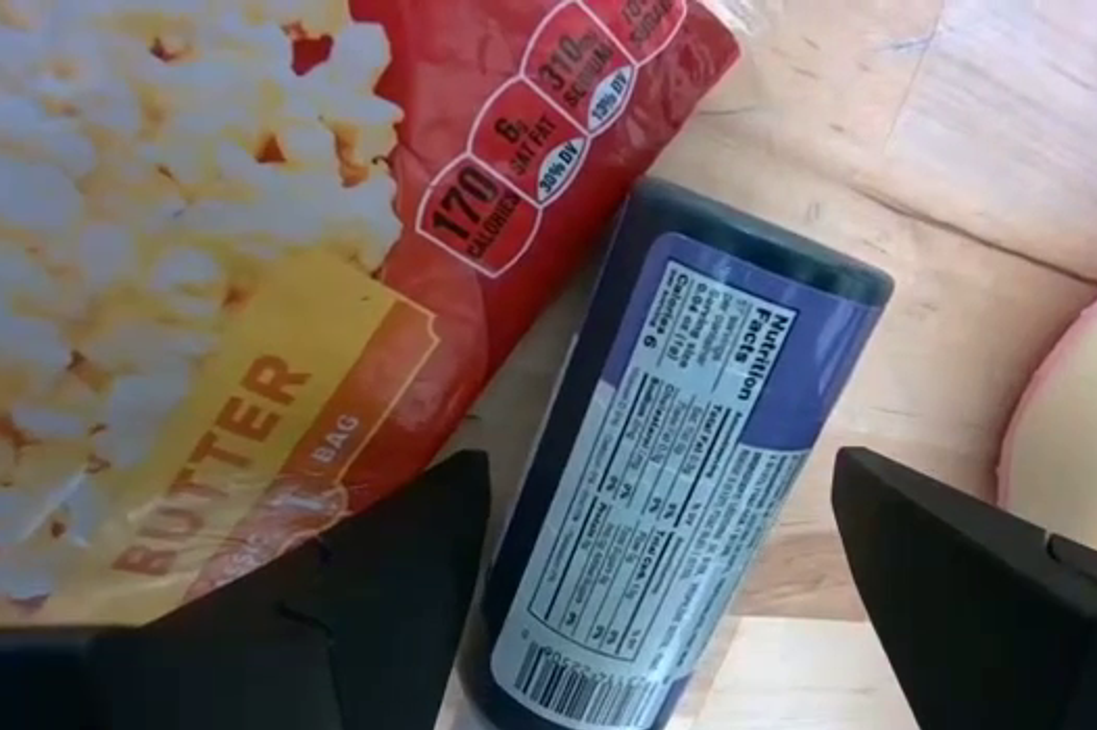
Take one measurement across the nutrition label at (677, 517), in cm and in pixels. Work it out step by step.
Actual size ≈ 2.6 cm
Opposite edges: (568, 462), (751, 554)
Size in pixels = √((751 - 568)² + (554 - 462)²) = 205 px
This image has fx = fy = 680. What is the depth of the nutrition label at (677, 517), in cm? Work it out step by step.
Depth = focal length · actual size / size in pixels = 680 · 2.6 / 205 = 8.6 cm
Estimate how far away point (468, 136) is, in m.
0.079
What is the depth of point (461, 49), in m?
0.075
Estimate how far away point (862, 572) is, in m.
0.096
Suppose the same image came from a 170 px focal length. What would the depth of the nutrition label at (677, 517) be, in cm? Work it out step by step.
Depth = focal length · actual size / size in pixels = 170 · 2.6 / 205 = 2.2 cm
